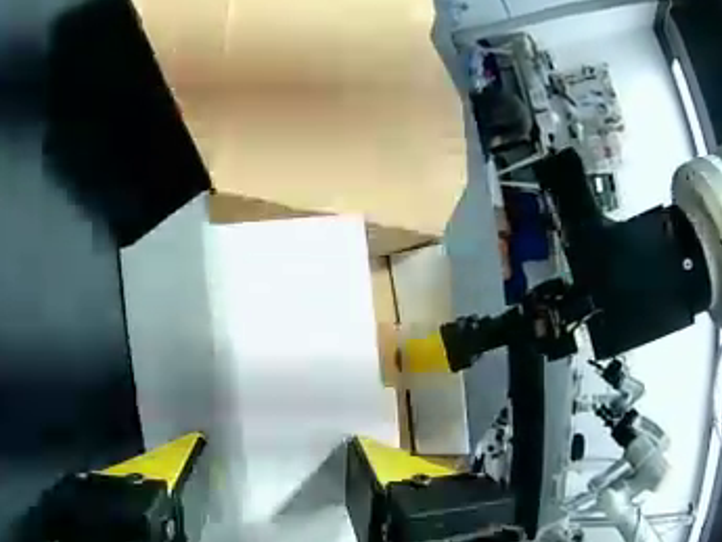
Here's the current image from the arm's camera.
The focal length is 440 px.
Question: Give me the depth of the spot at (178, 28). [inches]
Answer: 3.3in

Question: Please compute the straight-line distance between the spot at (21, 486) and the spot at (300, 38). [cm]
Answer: 15.5cm

